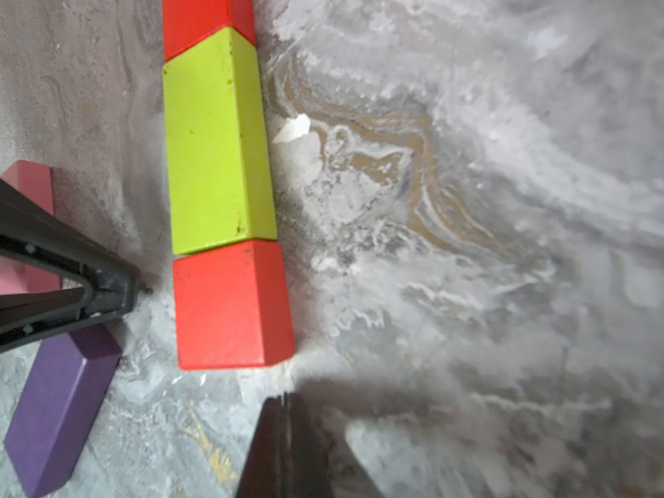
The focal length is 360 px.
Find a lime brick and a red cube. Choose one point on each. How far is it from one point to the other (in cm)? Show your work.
Lime brick: at (221, 192), depth ≈ 10.0 cm
Red cube: at (228, 282), depth ≈ 9.5 cm
Offset across the image ≈ 2.2 cm
Depth offset = 10.0 − 9.5 = 0.5 cm
Total distance = √(offset across the image² + depth offset²) = √(2.2² + 0.5²) = 2.3 cm
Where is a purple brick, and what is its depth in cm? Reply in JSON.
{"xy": [78, 358], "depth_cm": 12.7}
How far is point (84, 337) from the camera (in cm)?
13.4
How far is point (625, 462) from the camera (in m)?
0.065
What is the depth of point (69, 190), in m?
0.170
